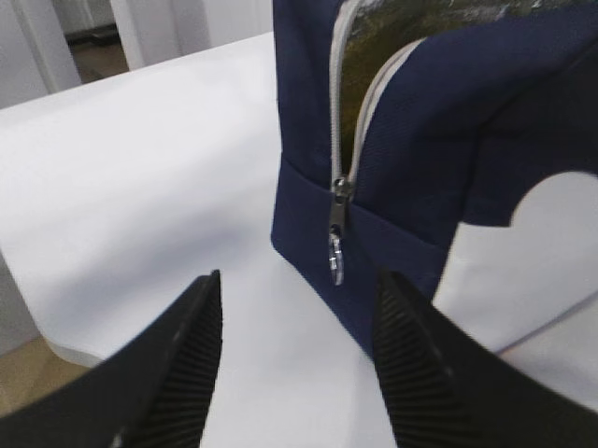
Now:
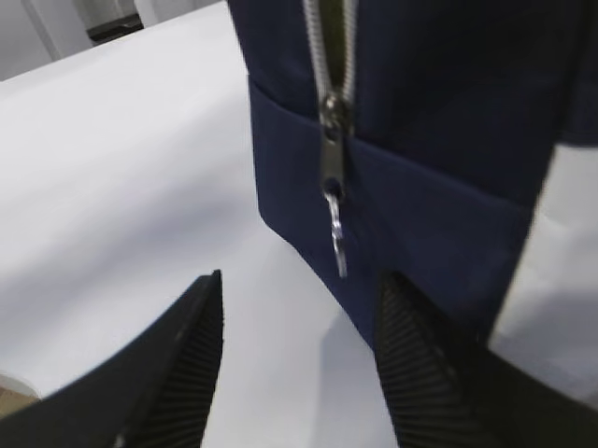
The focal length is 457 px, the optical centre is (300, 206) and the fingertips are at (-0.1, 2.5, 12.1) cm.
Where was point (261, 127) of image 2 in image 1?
[286, 187]
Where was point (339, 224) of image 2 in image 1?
[339, 252]
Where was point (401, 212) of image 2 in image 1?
[374, 248]
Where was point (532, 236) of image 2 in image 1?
[447, 265]
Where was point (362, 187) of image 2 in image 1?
[354, 231]
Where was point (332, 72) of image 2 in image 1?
[343, 165]
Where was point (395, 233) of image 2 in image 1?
[369, 260]
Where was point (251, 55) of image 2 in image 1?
[288, 142]
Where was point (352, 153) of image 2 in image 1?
[350, 212]
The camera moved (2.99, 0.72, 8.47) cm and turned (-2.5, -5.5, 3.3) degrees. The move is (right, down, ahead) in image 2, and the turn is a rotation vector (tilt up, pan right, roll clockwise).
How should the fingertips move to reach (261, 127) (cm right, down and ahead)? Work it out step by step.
Same point in image 1: (286, 187)
Lens distortion: small
Without the rotation = (286, 187) rotated by (2.5, 5.5, -3.3) degrees = (328, 167)
Parallax in x = 328 − 261 = 67 px
Pixels from centre = 328 − 300 = 28 px
Depth = (focal length × move right − pixels from centre × move ahead) ÷ parallax = (457 × 2.99 − 28 × 8.47) ÷ 67 = (1366.43 − 237.16) ÷ 67 = 1129.27 ÷ 67 = 16.9 cm
Right of the camera = (x − centre x) × depth ÷ focal length = (261 − 300) × 16.9 ÷ 457 = -1.4 cm
Down from the camera = (y − centre y) × depth ÷ focal length = (127 − 206) × 16.9 ÷ 457 = -2.9 cm
From the fingertips = (right, down, depth) − fingertips = (-1.4, -2.9, 16.9) − (-0.1, 2.5, 12.1) = (-1.3, -5.4, 4.8) cm
Between the fingers? no
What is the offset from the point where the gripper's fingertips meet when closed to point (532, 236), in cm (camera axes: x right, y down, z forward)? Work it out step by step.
Same point in image 1: (447, 265)
Lens distortion: small
Without the rotation = (447, 265) rotated by (2.5, 5.5, -3.3) degrees = (499, 237)
Parallax in x = 499 − 532 = -33 px
Pixels from centre = 499 − 300 = 199 px
Depth = (focal length × move right − pixels from centre × move ahead) ÷ parallax = (457 × 2.99 − 199 × 8.47) ÷ (-33) = (1366.43 − 1685.53) ÷ (-33) = -319.1 ÷ (-33) = 9.7 cm
Right of the camera = (x − centre x) × depth ÷ focal length = (532 − 300) × 9.7 ÷ 457 = 4.9 cm
Down from the camera = (y − centre y) × depth ÷ focal length = (236 − 206) × 9.7 ÷ 457 = 0.6 cm
From the fingertips = (right, down, depth) − fingertips = (4.9, 0.6, 9.7) − (-0.1, 2.5, 12.1) = (5.0, -1.9, -2.4) cm
Between the fingers? no
